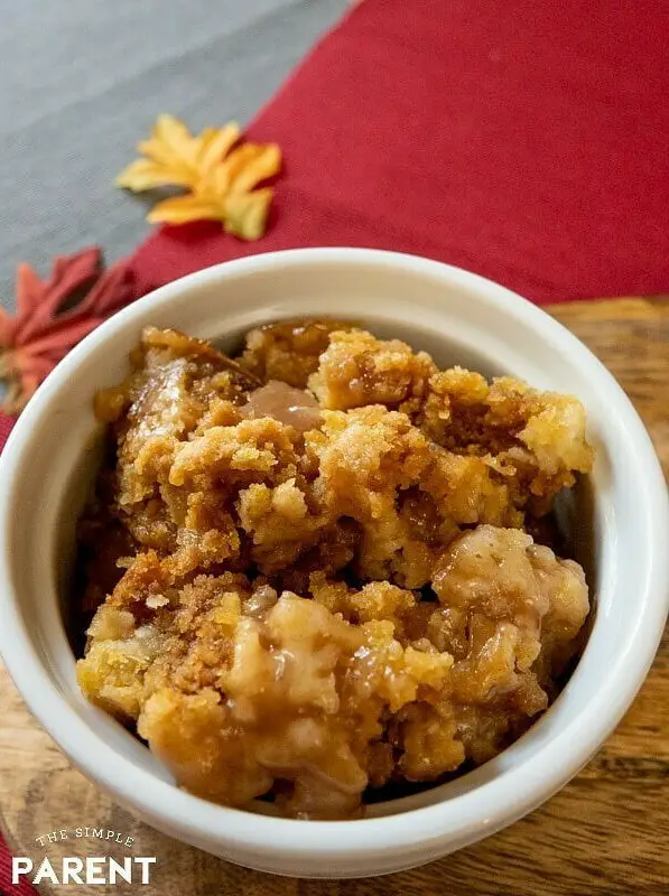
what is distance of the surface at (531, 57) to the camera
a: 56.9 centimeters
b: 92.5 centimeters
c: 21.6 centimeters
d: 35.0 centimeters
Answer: d
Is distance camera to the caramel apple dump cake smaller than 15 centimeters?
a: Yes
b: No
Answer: b
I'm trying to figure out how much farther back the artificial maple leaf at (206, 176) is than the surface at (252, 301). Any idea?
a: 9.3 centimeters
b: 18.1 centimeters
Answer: a
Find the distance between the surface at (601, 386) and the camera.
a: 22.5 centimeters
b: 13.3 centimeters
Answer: a
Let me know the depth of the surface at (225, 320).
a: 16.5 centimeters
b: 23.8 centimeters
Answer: b
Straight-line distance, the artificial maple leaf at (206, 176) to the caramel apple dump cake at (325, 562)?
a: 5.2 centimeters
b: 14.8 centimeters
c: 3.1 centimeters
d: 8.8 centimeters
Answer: b
